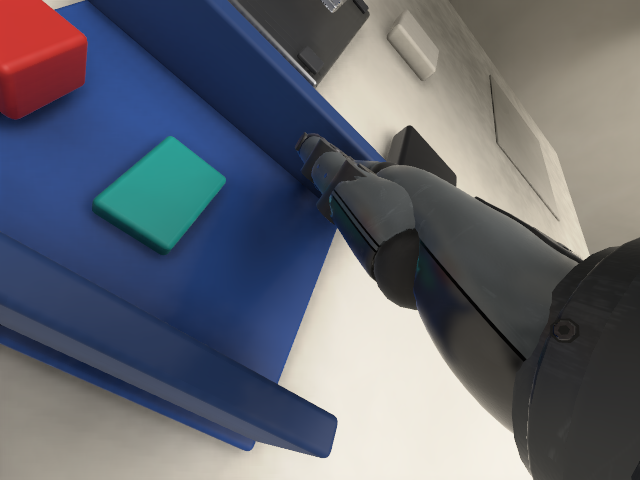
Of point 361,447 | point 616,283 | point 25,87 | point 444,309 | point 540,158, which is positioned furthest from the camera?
point 540,158

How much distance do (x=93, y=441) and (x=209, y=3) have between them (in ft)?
0.714

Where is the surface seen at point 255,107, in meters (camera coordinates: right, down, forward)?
(-0.043, -0.088, 0.202)

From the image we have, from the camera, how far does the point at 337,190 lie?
0.380 feet

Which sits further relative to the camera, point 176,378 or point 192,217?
point 192,217

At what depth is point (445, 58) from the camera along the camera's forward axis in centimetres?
69.8

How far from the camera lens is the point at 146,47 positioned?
19.5 cm

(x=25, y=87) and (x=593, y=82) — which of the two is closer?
(x=25, y=87)

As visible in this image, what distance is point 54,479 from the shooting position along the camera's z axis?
0.116 m

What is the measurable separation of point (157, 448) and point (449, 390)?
9.51 inches

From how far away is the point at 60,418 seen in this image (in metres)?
0.122

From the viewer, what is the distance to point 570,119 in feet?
4.164

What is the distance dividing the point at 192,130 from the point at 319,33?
218mm

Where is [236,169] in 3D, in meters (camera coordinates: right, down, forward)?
(-0.057, -0.048, 0.208)

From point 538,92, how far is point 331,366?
1.515m

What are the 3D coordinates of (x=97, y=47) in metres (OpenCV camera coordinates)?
(-0.131, -0.113, 0.179)

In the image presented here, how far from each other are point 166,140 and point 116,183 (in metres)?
0.039

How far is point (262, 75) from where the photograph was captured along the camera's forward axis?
0.185 m

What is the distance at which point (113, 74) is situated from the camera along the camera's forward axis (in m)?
0.179

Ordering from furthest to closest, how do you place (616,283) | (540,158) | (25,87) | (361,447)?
(540,158) > (361,447) > (25,87) > (616,283)

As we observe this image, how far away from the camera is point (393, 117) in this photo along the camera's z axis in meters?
0.415

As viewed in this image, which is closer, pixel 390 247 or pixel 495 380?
pixel 495 380

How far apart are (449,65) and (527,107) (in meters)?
0.841
